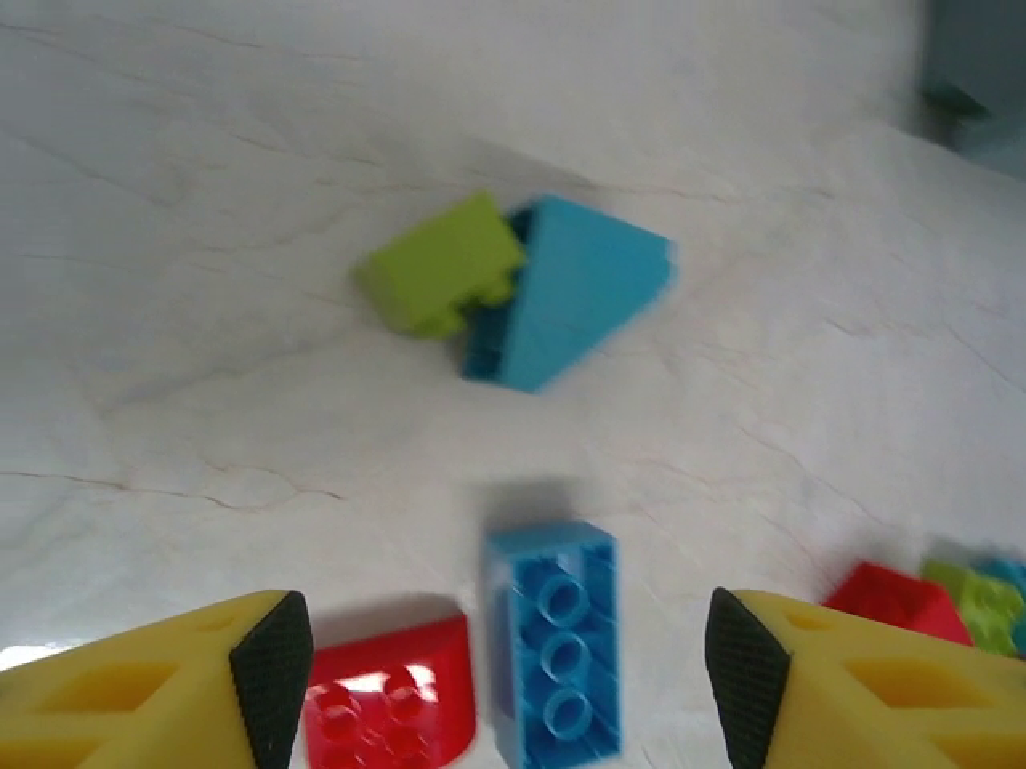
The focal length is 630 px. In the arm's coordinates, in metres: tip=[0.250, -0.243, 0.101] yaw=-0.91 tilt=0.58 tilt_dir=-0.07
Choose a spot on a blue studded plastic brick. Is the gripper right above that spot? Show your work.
Blue studded plastic brick: pixel (553, 667)
Spot straight below the gripper: (381, 508)
Offset right in the image ≈ 0.042 m
Offset up in the image ≈ -0.043 m
Image right, in the arm's axes = (cos(yaw), sin(yaw)) = (cos(-0.91), sin(-0.91)) = (0.614, -0.790)
Image up, in the arm's axes = (-sin(yaw), cos(yaw)) = (0.790, 0.614)
Move = offset right × image right + offset up × image up = 0.042 × (0.614, -0.790) + (-0.043) × (0.790, 0.614) = (-0.008, -0.060) m
New position = tip + move = (0.250, -0.243) + (-0.008, -0.060) = (0.242, -0.303) m
Length of the move = √((-0.008)² + (-0.060)²) = 0.061 m
Lined up (within 0.02 m)? 0.061 ≥ 0.02, so no
